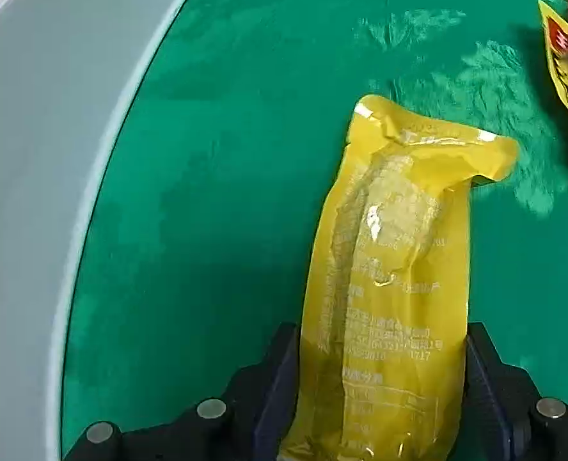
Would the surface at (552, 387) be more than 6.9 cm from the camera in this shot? Yes
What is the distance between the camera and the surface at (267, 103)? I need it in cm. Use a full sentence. Looking through the camera, the surface at (267, 103) is about 17.7 cm away.
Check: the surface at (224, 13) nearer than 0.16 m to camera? No
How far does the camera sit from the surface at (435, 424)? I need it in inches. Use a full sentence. The estimated depth of the surface at (435, 424) from the camera is 3.6 in.
